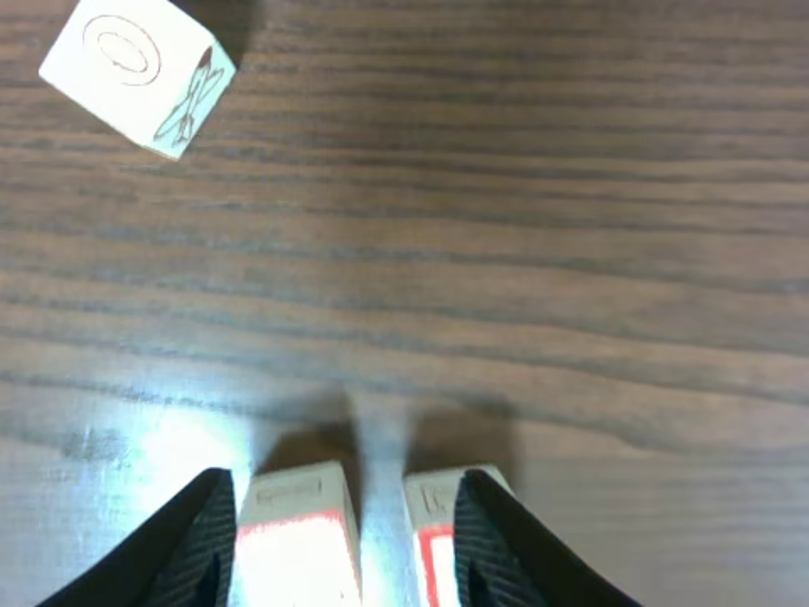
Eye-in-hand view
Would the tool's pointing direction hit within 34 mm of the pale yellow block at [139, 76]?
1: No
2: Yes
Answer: 1
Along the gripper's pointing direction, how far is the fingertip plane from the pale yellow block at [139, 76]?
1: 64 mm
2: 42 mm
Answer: 1
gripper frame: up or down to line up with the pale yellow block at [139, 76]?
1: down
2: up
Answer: 2
